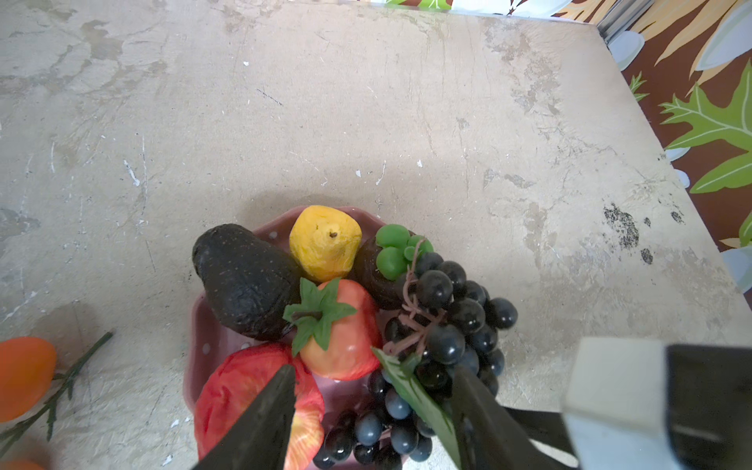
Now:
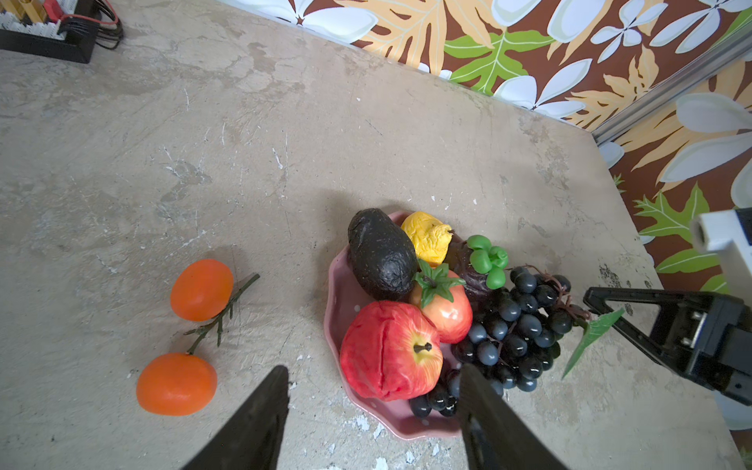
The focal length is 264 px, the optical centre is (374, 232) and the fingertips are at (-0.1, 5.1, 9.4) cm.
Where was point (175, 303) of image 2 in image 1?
out of view
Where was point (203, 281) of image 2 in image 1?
out of view
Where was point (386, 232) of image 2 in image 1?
[233, 259]
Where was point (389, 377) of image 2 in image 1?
out of view
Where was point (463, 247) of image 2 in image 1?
[373, 245]
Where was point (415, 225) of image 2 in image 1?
[299, 229]
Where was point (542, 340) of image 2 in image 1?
[468, 358]
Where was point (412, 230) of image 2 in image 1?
[296, 238]
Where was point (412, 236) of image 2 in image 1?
[296, 246]
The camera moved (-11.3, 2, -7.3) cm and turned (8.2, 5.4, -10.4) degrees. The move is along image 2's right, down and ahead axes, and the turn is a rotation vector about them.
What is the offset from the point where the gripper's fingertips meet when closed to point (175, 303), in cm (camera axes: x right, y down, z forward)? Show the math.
In image 1: out of view, so can't triangulate
Depth ≈ 17.9 cm
Right of the camera ≈ -13.5 cm
Down from the camera ≈ 4.5 cm
Offset = (right, down, depth) − fingertips = (-13.5, 4.5, 17.9) − (-0.1, 5.1, 9.4) = (-13.4, -0.6, 8.5) cm
Is that point where the fingertips would close? no
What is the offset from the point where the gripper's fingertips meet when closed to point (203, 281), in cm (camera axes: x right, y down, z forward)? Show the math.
In image 1: out of view, so can't triangulate
Depth ≈ 18.6 cm
Right of the camera ≈ -12.1 cm
Down from the camera ≈ 3.2 cm
Offset = (right, down, depth) − fingertips = (-12.1, 3.2, 18.6) − (-0.1, 5.1, 9.4) = (-12.0, -1.9, 9.2) cm
Is that point where the fingertips would close? no
